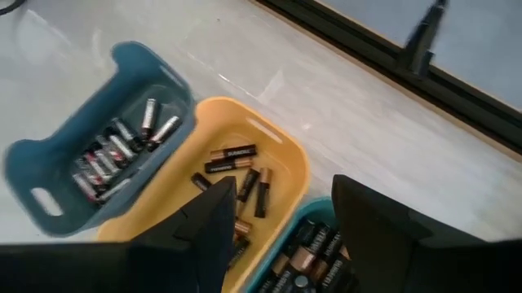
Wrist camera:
Operator: how far do I still have to push forward to be even with the blue tray at (38,159)
Use cm. Write numbers in words.
Robot: twelve centimetres
Operator: sideways move needed to align with the copper-topped battery at (245,150) (cm)? Write numbers in words.
Robot: left two centimetres
Operator: How far past the fingertips, in the pointing direction, is the copper-topped battery at (245,150) (cm)? Write numbers in words.
Robot: twelve centimetres
Operator: Is the orange tray at (231,126) right of the gripper or left of it?
Robot: left
Operator: What lateral offset separates the blue tray at (38,159) from the gripper's fingertips (cm)? Write numbers in words.
Robot: left twenty-one centimetres
